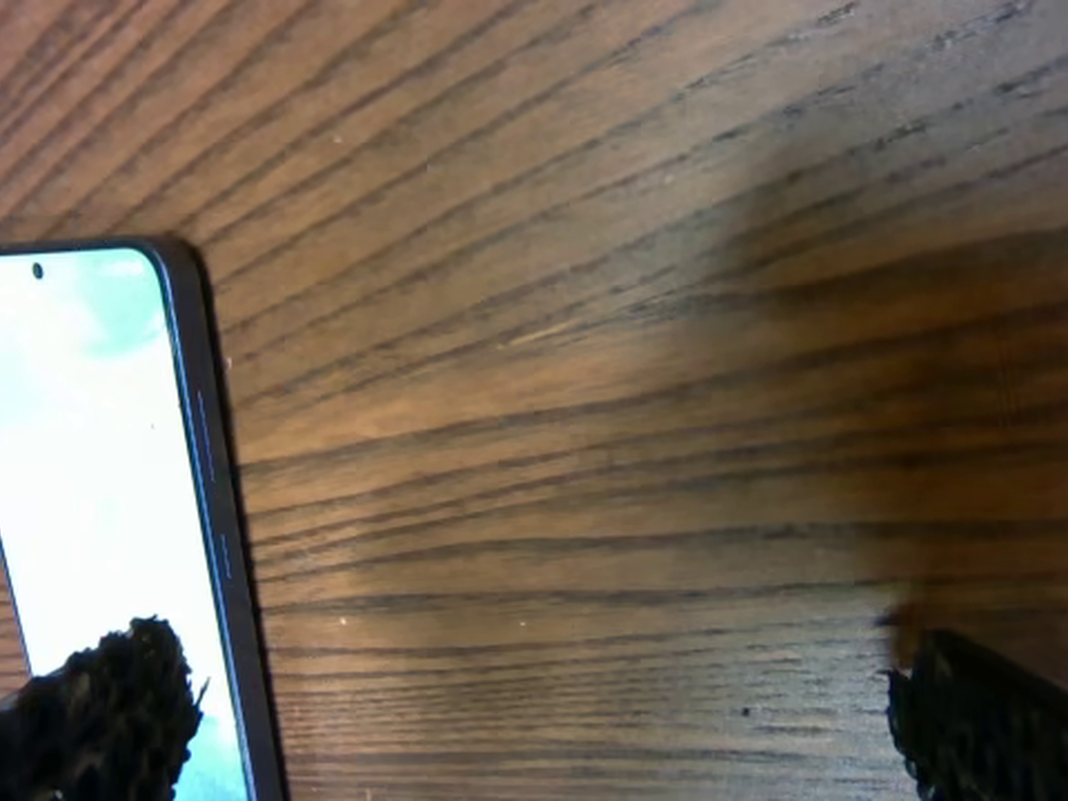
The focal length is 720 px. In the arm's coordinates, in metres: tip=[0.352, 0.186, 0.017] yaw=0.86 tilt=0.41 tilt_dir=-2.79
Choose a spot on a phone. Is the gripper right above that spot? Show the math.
Phone: at (76, 323)
Spot straight below the gripper: (624, 571)
Error right in the image ≈ -0.116 m
Error up in the image ≈ 0.037 m
Image right, in the arm's axes = (cos(yaw), sin(yaw)) = (cos(0.86), sin(0.86)) = (0.652, 0.758)
Image up, in the arm's axes = (-sin(yaw), cos(yaw)) = (-0.758, 0.652)
Move = error right * image right + error up * image up = -0.116 * (0.652, 0.758) + 0.037 * (-0.758, 0.652) = (-0.104, -0.064) m
Goal = tip + move = (0.352, 0.186) + (-0.104, -0.064) = (0.248, 0.122) m
Distance to move = sqrt((-0.104)^2 + (-0.064)^2) = 0.122 m
Lined up (within 0.02 m)? 0.122 >= 0.02, so no
